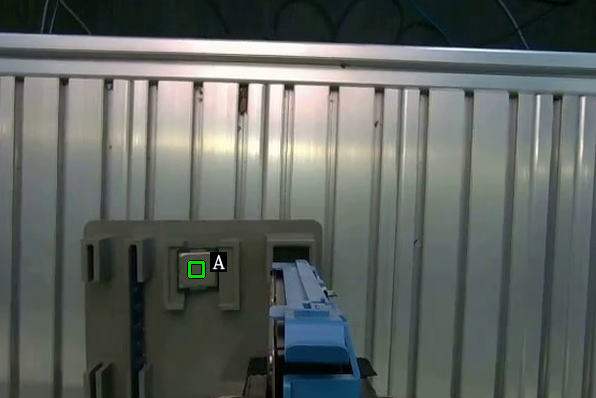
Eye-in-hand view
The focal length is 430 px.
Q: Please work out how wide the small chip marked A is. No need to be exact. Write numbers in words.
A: Three centimetres
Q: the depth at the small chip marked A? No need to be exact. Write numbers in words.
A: Thirty-six centimetres
